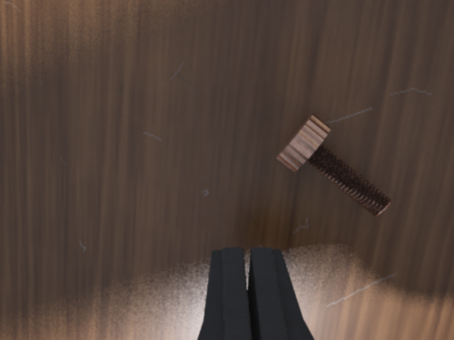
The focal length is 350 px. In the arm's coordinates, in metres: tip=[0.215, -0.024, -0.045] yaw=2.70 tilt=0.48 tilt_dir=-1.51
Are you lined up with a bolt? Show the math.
Bolt: pixel (330, 165)
Spot straight below the gripper: (254, 246)
Gap right in the picture ≈ 0.025 m
Gap up in the picture ≈ 0.035 m
Picture right, in the arm's axes = (cos(yaw), sin(yaw)) = (cos(2.70), sin(2.70)) = (-0.904, 0.427)
Picture up, in the arm's axes = (-sin(yaw), cos(yaw)) = (-0.427, -0.904)
Move = gap right × picture right + gap up × picture up = 0.025 × (-0.904, 0.427) + 0.035 × (-0.427, -0.904) = (-0.038, -0.021) m
New position = tip + move = (0.215, -0.024) + (-0.038, -0.021) = (0.177, -0.045) m
Distance to move = √((-0.038)² + (-0.021)²) = 0.043 m
Lined up (within 0.02 m)? 0.043 ≥ 0.02, so no
